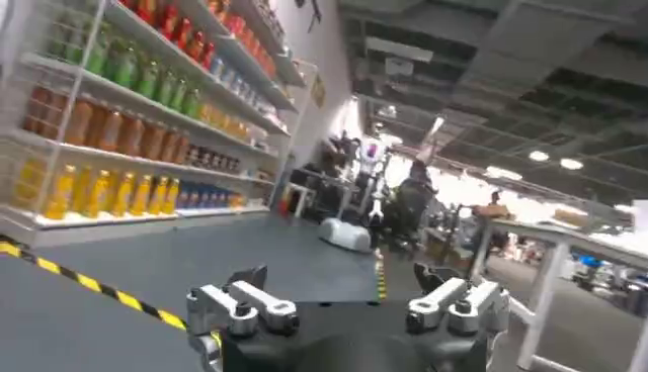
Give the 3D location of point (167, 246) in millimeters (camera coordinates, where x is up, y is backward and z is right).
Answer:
(-315, -1965, -944)

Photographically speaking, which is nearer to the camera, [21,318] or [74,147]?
[21,318]

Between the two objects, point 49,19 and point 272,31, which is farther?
point 272,31

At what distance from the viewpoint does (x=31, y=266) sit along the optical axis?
1192 mm

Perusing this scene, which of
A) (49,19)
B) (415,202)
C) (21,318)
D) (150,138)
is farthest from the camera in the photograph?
(415,202)

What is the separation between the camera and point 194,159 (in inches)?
98.88

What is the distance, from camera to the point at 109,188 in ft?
5.680

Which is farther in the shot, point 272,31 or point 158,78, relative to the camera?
point 272,31

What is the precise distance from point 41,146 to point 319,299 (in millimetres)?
1506

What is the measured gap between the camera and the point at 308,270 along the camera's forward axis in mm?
2539

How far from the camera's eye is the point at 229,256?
220.6 centimetres

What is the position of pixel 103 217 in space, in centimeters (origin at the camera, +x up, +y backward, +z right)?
(-12.9, -169.0, -114.0)

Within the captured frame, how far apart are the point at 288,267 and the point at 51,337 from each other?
5.260ft

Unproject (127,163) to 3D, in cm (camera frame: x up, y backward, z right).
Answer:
(15.8, -179.5, -108.3)

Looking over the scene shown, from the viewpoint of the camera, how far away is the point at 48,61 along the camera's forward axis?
1.285m

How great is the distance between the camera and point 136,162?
1861 millimetres

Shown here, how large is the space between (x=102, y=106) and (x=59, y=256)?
68.3 cm

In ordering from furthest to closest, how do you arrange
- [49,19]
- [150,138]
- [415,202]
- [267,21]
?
[415,202]
[267,21]
[150,138]
[49,19]

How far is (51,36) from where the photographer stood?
4.427 ft

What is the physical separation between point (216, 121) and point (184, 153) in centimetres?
44.8

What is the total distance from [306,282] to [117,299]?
119.7 cm

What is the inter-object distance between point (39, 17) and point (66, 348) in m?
1.277

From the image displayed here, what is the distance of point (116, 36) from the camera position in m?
1.525
